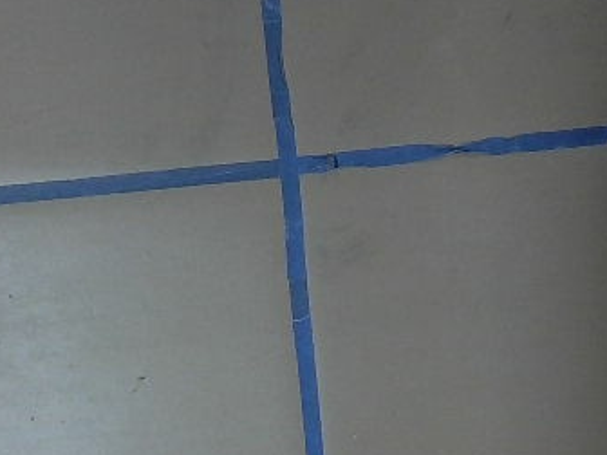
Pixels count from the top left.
- How much distance separates the camera from pixel (233, 354)?
- roughly 0.472 m
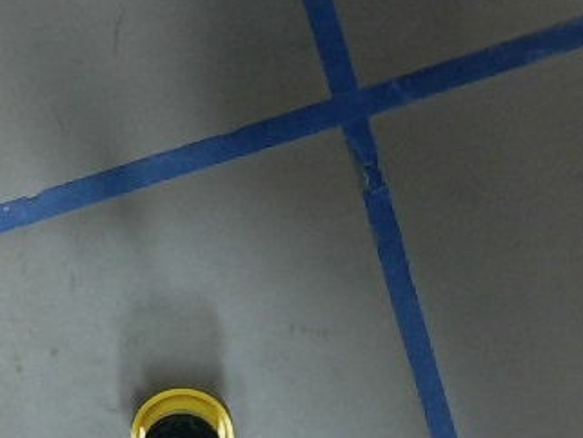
- How much distance separates the camera from pixel (415, 418)?
- roughly 0.330 m
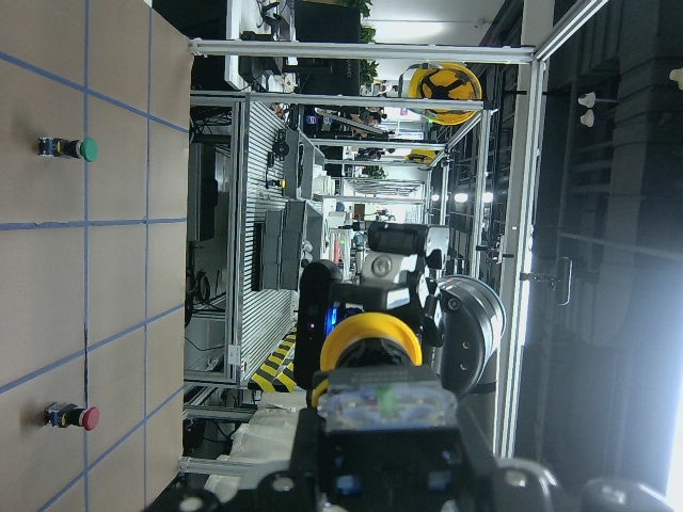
- How much distance separates the camera from pixel (297, 249)?
- roughly 2.276 m
